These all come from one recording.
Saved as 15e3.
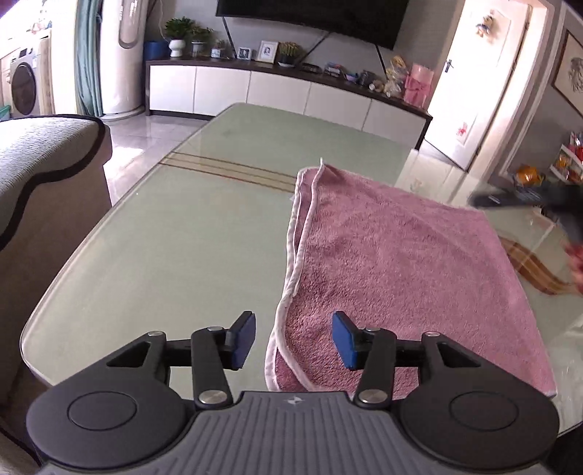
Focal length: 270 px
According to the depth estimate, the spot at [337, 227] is 32.7 cm from the camera.
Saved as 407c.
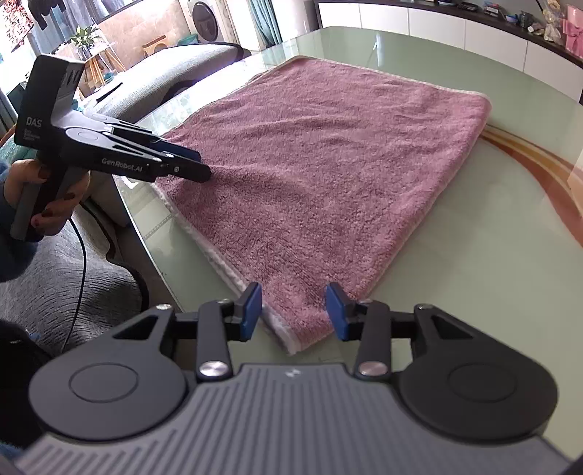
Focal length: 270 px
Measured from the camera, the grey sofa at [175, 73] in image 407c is 80.3 cm away.
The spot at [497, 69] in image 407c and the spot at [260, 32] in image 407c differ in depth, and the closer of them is the spot at [497, 69] in image 407c.
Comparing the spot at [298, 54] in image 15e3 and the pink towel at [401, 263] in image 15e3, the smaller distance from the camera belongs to the pink towel at [401, 263] in image 15e3.
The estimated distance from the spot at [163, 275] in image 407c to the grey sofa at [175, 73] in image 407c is 89.9 cm.
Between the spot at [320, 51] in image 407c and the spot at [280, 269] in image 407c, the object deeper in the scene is the spot at [320, 51] in image 407c.
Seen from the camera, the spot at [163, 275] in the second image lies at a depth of 20.7 cm.
